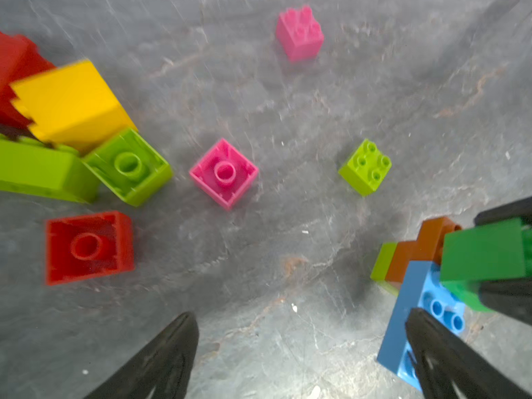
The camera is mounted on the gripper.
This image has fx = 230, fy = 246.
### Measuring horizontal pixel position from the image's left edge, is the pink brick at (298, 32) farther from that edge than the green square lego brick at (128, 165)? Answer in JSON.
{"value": "yes"}

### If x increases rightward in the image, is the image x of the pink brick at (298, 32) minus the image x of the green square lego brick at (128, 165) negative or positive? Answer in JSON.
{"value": "positive"}

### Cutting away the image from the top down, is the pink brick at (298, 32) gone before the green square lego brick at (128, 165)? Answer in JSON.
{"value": "yes"}

